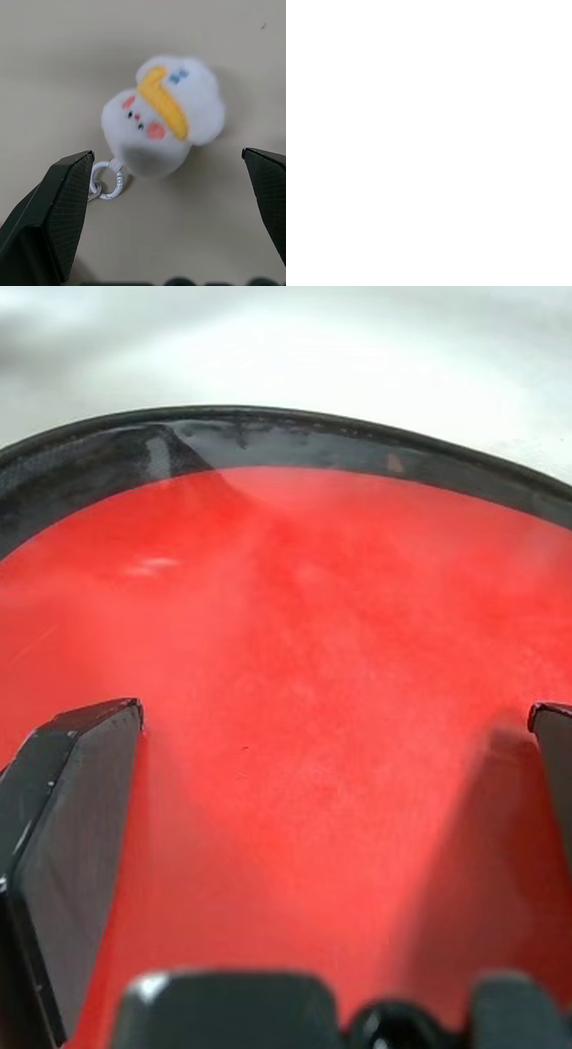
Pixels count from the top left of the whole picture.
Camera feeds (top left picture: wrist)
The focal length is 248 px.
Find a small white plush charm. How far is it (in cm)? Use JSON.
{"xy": [159, 116], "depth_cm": 12.1}
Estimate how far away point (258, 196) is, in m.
0.094
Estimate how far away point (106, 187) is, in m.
0.154
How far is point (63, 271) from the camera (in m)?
0.068
